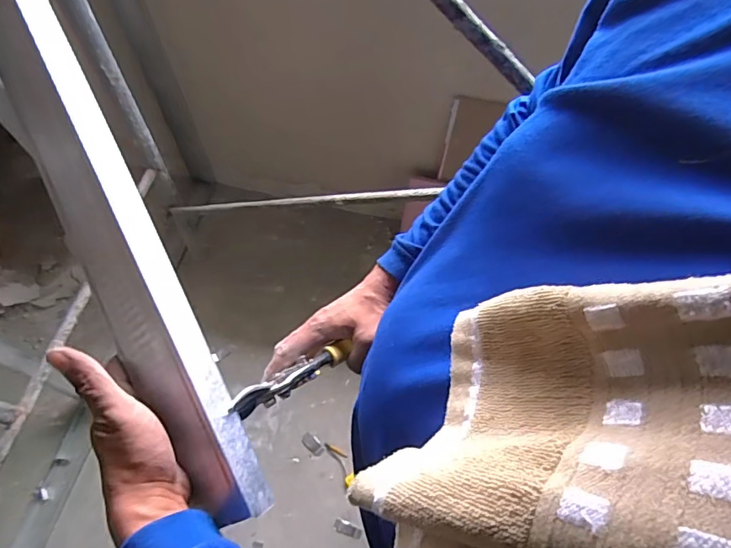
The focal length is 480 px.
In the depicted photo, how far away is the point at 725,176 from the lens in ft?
0.57

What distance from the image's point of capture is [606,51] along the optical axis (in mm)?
255

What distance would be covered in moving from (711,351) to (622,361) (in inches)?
1.18

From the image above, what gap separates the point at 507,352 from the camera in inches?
8.71

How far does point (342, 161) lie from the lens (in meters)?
1.58

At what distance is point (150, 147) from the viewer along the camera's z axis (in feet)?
3.47

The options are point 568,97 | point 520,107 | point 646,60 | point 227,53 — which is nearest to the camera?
point 646,60

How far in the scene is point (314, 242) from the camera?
1571mm

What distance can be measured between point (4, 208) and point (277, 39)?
976 mm

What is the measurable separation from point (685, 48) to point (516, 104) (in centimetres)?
27.1

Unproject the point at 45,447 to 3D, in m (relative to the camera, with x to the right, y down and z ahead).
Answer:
(-0.845, 0.459, 1.266)

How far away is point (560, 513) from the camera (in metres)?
0.15

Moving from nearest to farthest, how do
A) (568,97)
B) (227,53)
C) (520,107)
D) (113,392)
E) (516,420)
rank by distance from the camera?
(516,420)
(568,97)
(113,392)
(520,107)
(227,53)

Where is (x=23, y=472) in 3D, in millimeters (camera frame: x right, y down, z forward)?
(-880, 513, 1234)

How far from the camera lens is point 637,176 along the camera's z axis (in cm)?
20.5

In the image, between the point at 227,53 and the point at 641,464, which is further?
the point at 227,53

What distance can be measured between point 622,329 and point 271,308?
1.37 metres

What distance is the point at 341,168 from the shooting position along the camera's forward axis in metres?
1.60

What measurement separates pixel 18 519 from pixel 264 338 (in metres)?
0.76

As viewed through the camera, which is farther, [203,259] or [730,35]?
[203,259]

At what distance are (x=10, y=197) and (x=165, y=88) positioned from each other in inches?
23.18

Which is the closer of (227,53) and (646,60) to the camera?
(646,60)

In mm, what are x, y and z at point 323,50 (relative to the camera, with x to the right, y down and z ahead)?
(-109, -579, 1238)
